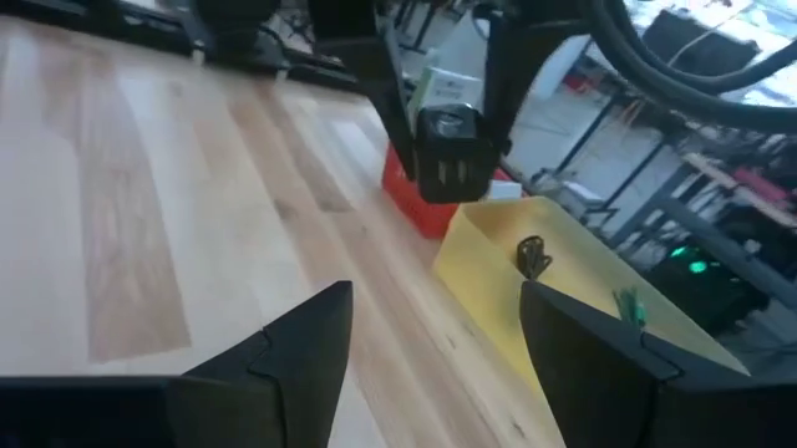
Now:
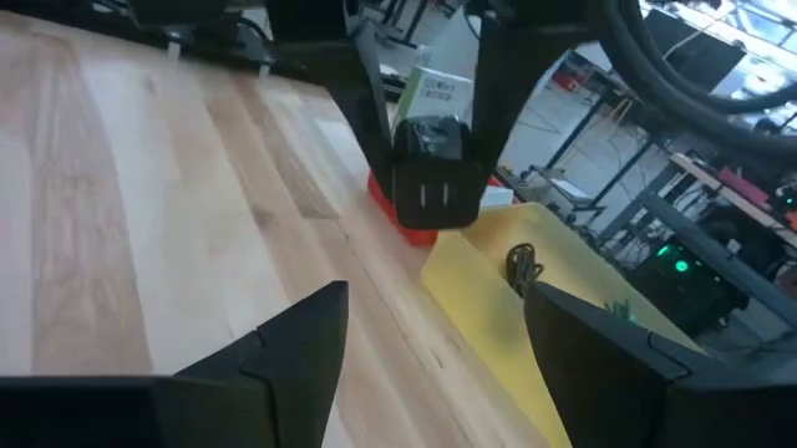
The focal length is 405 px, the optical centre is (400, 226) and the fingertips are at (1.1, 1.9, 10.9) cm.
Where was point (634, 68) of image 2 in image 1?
[621, 56]
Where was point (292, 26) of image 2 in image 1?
[329, 24]
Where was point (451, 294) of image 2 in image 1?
[463, 282]
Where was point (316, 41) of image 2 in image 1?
[349, 38]
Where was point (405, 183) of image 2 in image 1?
[426, 161]
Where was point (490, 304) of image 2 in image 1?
[502, 292]
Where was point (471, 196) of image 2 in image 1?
[484, 170]
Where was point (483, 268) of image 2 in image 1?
[495, 256]
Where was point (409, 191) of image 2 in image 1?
[429, 167]
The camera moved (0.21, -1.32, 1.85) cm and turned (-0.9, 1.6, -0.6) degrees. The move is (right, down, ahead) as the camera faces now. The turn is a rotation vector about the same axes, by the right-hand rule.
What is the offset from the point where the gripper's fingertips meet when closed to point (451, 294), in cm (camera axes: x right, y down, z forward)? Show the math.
Match in image 1: (463, 282)
Lens distortion: small
With the camera's turn undone = (463, 282) rotated by (0.9, -1.6, 0.6) degrees = (451, 276)
Parallax in y = 276 - 294 = -18 px
Pixels from centre = 276 - 226 = 50 px
Depth = (focal length * move down - pixels from centre * move ahead) / parallax = (405 * (-1.32) - 50 * 1.85) / (-18) = (-534.6 - 92.5) / (-18) = -627.1 / (-18) = 34.8 cm
Right of the camera = (x - centre x) * depth / focal length = (451 - 400) * 34.8 / 405 = 4.4 cm
Down from the camera = (y - centre y) * depth / focal length = (294 - 226) * 34.8 / 405 = 5.8 cm
From the fingertips = (right, down, depth) - fingertips = (4.4, 5.8, 34.8) - (1.1, 1.9, 10.9) = (3.3, 3.9, 23.9) cm
Is that point where the fingertips would close? no
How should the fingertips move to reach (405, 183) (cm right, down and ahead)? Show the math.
Match in image 1: (426, 161)
Lens distortion: small
With the camera's turn undone = (426, 161) rotated by (0.9, -1.6, 0.6) degrees = (415, 155)
Parallax in y = 155 - 183 = -28 px
Pixels from centre = 155 - 226 = -71 px
Depth = (focal length * move down - pixels from centre * move ahead) / parallax = (405 * (-1.32) - (-71) * 1.85) / (-28) = (-534.6 - (-131.35)) / (-28) = -403.25 / (-28) = 14.4 cm
Right of the camera = (x - centre x) * depth / focal length = (405 - 400) * 14.4 / 405 = 0.2 cm
Down from the camera = (y - centre y) * depth / focal length = (183 - 226) * 14.4 / 405 = -1.5 cm
From the fingertips = (right, down, depth) - fingertips = (0.2, -1.5, 14.4) - (1.1, 1.9, 10.9) = (-0.9, -3.4, 3.5) cm
Is that point where the fingertips would close? no
